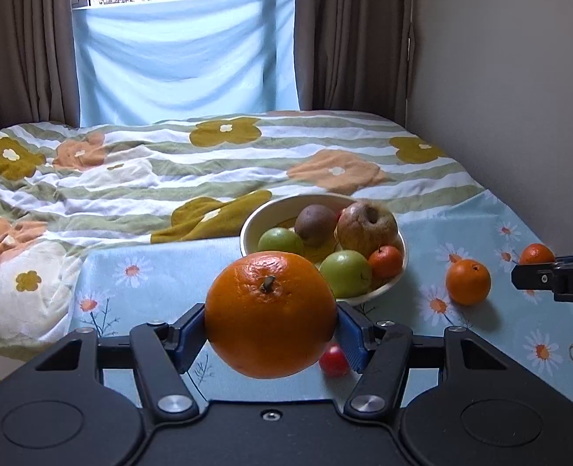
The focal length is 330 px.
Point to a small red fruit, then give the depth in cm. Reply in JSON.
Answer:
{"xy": [334, 361], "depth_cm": 27.4}

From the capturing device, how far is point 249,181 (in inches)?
35.93

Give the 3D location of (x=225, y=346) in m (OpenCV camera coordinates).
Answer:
(-0.024, 0.046, 0.124)

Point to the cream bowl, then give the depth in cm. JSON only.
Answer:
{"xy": [391, 280], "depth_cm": 33.5}

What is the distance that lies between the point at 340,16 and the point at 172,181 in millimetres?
1083

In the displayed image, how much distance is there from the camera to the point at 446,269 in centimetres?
39.8

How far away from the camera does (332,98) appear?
1530 mm

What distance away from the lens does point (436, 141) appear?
4.353ft

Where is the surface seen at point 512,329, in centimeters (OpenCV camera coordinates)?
(27.7, 11.6, 31.6)

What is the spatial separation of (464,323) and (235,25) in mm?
1570

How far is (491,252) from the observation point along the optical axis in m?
0.425

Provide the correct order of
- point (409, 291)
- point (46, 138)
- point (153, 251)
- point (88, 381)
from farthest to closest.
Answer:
point (46, 138), point (153, 251), point (409, 291), point (88, 381)

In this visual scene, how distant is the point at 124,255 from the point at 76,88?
142.2 cm

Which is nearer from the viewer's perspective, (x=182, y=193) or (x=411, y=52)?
(x=182, y=193)

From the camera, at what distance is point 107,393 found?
0.191ft

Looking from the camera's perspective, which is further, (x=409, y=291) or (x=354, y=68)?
(x=354, y=68)

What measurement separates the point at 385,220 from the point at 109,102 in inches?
62.72

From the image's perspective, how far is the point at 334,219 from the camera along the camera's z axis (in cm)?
42.1

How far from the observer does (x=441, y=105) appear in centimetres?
123.4
